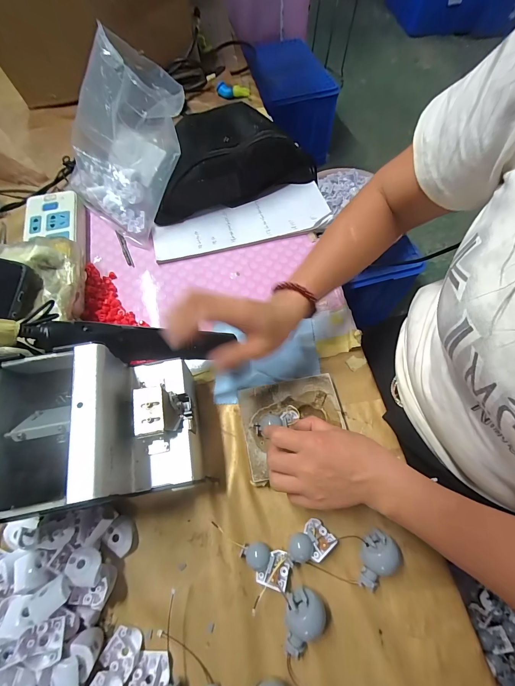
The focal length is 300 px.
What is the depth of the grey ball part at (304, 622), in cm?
28.7
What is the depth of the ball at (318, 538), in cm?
31.6
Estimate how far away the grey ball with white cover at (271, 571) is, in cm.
30.8
